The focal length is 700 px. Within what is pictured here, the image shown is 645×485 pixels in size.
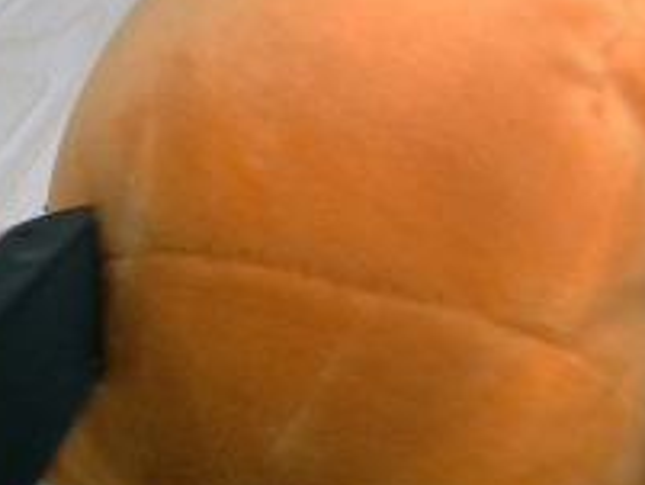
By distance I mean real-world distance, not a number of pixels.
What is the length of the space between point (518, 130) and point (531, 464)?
0.037 meters

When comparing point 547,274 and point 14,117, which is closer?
point 547,274

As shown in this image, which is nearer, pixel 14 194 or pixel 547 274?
pixel 547 274

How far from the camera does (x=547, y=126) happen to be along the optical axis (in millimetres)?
76

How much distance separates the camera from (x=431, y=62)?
0.249ft

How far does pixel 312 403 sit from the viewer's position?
81 mm

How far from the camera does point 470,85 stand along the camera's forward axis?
0.249ft

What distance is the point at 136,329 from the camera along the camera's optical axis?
0.088 m

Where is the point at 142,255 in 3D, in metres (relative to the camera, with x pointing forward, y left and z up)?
(0.086, 0.022, -0.001)

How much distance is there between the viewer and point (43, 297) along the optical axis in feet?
0.243

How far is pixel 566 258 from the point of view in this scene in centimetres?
7.7

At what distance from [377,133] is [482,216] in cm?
1.5

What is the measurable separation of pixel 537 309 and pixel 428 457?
21 millimetres

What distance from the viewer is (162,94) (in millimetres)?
84

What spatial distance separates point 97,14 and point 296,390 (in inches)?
6.38

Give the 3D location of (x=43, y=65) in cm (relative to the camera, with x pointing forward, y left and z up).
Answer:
(19.3, 7.9, 5.0)

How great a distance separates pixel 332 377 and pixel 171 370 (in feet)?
0.068

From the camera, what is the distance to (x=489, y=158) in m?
0.076

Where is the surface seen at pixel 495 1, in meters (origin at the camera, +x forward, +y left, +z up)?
(0.077, -0.020, 0.027)

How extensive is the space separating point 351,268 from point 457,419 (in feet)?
0.067
